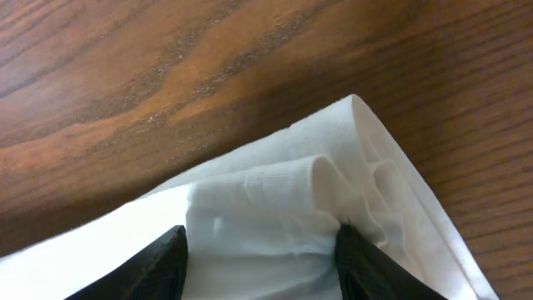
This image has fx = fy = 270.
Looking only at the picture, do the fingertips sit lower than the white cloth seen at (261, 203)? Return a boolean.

true

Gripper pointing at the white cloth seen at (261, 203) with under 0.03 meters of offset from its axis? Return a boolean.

true

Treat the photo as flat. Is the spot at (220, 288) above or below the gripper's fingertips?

below

